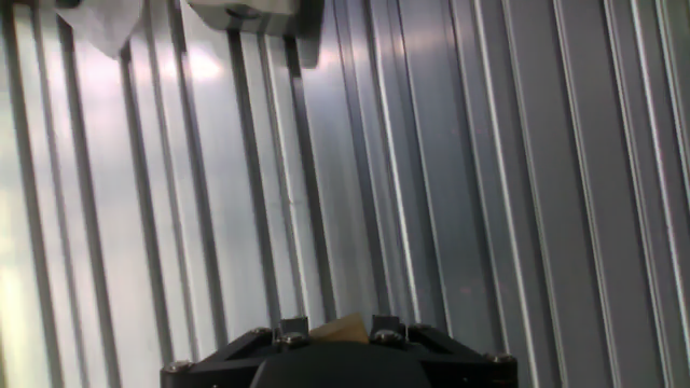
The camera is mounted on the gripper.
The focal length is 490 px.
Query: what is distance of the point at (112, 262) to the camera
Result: 11.7 in
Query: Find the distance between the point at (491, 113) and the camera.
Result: 11.9 in
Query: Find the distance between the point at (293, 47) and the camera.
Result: 11.9 in
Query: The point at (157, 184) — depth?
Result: 11.7 in
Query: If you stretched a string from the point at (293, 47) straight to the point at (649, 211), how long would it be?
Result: 9.6 in
